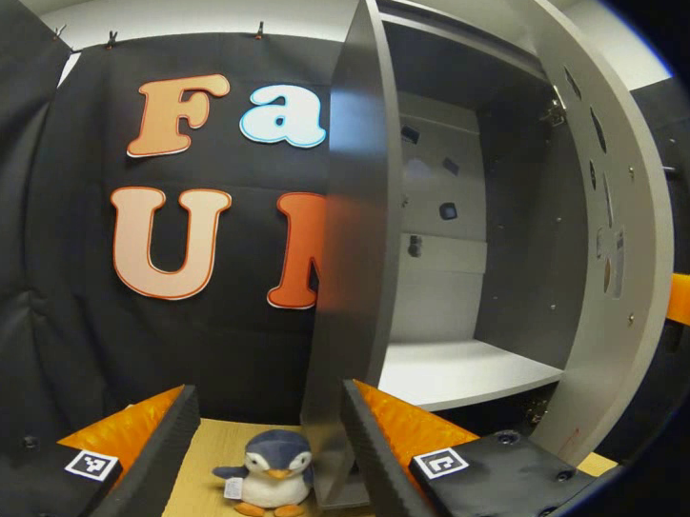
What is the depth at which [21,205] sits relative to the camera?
0.464 m

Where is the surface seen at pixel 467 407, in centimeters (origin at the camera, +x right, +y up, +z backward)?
(30.2, -37.4, -58.0)

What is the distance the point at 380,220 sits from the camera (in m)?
0.297

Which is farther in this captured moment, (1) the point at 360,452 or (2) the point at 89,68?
(2) the point at 89,68

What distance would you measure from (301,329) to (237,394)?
0.262 metres

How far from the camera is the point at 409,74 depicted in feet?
1.703

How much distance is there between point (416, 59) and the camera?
44.7 centimetres

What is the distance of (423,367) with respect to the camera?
44.5cm

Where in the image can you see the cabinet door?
(612,285)

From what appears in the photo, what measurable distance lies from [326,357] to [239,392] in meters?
0.390

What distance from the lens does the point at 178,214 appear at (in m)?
0.644

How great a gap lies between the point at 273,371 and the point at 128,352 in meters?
0.391

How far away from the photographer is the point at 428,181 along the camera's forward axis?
0.622m

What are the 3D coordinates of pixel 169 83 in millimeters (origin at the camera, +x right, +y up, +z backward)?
(-480, 604, -652)

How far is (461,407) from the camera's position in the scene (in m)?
0.603

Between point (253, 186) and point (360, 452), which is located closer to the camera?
point (360, 452)

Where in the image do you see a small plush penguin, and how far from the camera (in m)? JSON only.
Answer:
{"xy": [272, 474], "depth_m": 0.330}

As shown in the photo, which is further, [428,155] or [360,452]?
[428,155]

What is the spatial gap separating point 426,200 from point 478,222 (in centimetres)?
14.6
